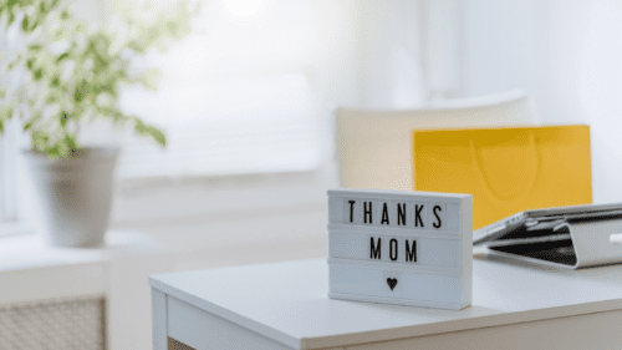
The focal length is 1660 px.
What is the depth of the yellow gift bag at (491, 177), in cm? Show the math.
Edges: (412, 179), (591, 174)
Physical size: about 32.0 cm
Size in the image = sqrt((591 - 412)^2 + (179 - 174)^2) = 179 px
Distance = focal length * physical size / size in the image = 1660 * 32.0 / 179 = 296.8 cm
